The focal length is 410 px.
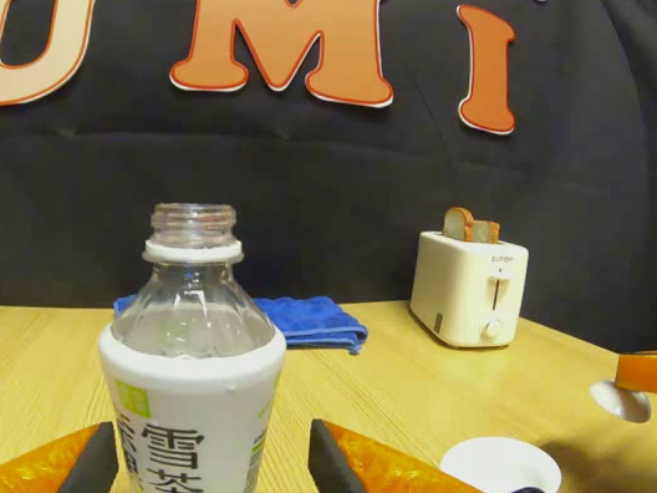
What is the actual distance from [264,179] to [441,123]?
33.2 cm

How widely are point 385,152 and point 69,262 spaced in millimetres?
528

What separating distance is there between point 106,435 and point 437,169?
2.142ft

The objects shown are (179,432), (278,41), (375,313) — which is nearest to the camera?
(179,432)

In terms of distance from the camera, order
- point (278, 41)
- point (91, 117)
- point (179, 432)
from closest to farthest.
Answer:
point (179, 432)
point (91, 117)
point (278, 41)

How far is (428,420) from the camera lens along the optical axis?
0.298 m

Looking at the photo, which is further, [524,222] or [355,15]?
[524,222]

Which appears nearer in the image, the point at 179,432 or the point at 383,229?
the point at 179,432

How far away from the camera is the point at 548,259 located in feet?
2.457

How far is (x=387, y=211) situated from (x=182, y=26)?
46.0 centimetres

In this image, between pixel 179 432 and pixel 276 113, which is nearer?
pixel 179 432

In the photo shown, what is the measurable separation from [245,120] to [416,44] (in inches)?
14.35

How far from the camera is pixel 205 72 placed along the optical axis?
0.505 meters

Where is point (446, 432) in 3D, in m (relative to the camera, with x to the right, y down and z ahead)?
(0.104, 0.161, 0.276)

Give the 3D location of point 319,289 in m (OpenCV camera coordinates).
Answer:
(-0.014, 0.079, 0.649)

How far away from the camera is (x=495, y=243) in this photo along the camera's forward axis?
0.572 metres

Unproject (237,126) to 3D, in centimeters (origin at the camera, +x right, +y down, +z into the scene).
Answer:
(-12.4, -19.9, 54.3)

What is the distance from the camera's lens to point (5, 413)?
0.216 meters

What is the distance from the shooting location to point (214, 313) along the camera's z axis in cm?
10.9

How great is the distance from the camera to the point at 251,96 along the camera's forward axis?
54.2cm

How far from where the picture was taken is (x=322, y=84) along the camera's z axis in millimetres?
573

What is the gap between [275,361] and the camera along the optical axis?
111 mm

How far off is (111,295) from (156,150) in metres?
0.255
